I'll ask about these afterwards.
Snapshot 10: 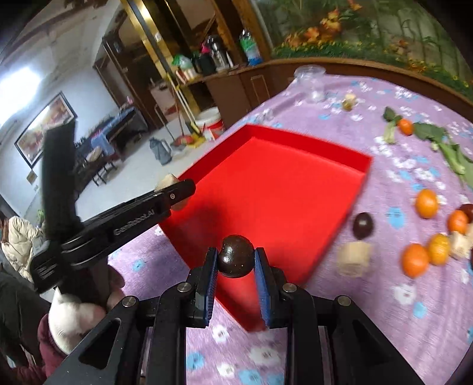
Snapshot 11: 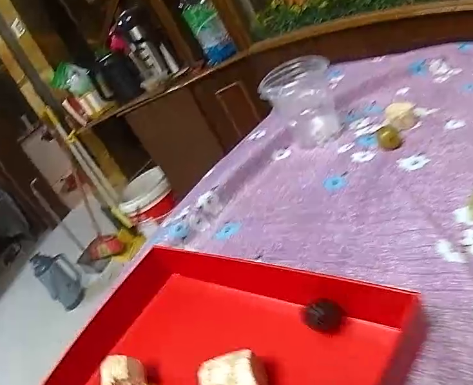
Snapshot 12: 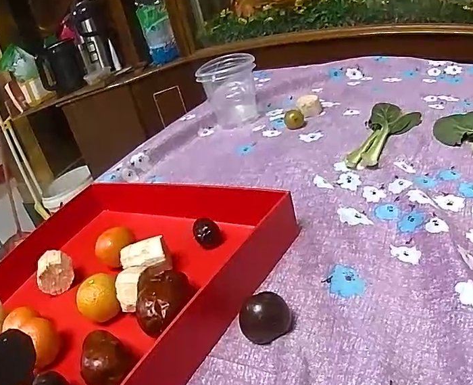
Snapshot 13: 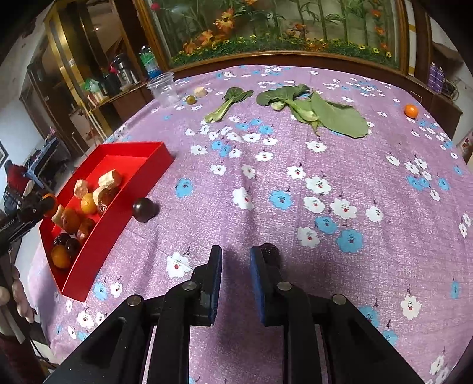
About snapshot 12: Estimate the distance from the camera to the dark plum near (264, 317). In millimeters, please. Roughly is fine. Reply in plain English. Approximately 207 mm.
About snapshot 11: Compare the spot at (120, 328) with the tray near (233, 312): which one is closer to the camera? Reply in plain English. The tray near (233, 312) sits closer.
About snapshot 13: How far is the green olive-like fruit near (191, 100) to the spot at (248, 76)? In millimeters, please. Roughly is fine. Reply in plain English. Close to 217 mm.
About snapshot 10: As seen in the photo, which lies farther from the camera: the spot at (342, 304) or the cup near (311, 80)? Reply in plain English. The cup near (311, 80) is farther.
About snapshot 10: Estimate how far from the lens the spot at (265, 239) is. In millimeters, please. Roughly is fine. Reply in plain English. Roughly 194 mm.
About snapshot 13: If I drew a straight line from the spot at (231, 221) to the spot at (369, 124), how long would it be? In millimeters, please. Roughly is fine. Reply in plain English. Roughly 276 mm.
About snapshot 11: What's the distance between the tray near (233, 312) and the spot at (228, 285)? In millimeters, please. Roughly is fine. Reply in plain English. 27 mm or so.
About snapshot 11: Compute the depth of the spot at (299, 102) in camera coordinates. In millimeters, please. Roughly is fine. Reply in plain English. 400 mm.
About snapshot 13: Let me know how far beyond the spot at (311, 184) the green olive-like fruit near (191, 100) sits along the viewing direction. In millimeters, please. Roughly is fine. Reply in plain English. I'd say 189 mm.
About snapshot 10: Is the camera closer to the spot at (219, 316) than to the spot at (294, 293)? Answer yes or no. No.
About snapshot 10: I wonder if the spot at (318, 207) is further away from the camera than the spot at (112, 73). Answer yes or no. No.
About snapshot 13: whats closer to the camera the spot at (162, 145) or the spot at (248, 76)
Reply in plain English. The spot at (162, 145) is nearer.
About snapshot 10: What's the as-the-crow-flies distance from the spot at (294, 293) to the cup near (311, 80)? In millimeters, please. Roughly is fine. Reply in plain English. Best guess: 441 mm.
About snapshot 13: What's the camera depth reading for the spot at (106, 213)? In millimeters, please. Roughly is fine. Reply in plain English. 164 mm from the camera.
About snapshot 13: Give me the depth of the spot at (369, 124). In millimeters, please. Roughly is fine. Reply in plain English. The camera is 218 mm from the spot at (369, 124).
